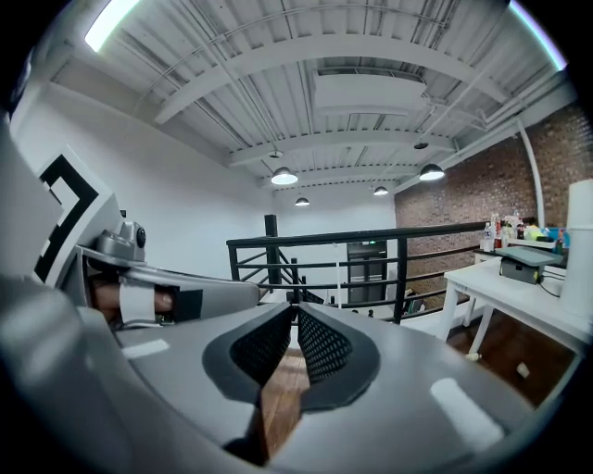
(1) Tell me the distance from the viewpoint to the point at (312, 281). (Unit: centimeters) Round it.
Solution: ~609 centimeters.
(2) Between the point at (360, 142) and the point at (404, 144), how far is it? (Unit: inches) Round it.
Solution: ~41 inches.
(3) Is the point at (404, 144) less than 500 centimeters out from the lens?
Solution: Yep.
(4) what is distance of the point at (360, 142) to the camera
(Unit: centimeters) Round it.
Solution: ~240 centimeters.
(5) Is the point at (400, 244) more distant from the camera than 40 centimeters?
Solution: Yep.
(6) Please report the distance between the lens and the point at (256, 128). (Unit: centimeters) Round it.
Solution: ~231 centimeters.
